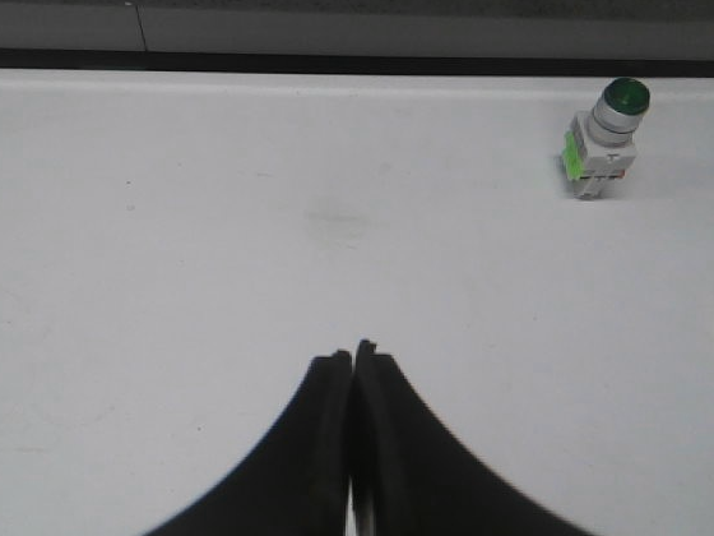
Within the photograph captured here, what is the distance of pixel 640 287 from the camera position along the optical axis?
38.5cm

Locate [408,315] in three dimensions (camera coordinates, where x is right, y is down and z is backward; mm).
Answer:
(30, 28, -361)

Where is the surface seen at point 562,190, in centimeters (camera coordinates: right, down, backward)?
(13.7, -5.1, -41.7)

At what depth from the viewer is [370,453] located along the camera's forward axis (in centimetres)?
9.2

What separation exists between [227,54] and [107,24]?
7.9 cm

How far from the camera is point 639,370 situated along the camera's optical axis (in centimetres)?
35.7

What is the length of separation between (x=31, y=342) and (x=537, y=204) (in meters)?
0.310

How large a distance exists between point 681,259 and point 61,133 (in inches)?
15.81

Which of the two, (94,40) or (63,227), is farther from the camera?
(94,40)

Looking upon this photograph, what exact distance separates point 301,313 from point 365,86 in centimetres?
18.6

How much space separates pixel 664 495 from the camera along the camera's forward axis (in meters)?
0.324

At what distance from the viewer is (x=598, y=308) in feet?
1.232

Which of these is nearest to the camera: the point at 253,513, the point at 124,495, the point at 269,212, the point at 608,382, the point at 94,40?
the point at 253,513

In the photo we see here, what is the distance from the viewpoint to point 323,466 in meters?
0.080

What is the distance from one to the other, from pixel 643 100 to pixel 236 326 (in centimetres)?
25.9

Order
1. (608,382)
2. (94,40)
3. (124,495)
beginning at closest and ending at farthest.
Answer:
(124,495) → (608,382) → (94,40)

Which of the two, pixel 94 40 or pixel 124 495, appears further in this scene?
pixel 94 40

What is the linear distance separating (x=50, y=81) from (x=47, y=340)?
19.2cm

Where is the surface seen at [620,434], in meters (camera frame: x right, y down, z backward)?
(0.140, 0.088, -0.338)

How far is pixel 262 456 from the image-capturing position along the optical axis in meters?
0.082

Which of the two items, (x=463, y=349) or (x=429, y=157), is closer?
(x=463, y=349)

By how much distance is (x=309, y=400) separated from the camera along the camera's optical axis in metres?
0.103

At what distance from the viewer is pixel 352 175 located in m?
0.408
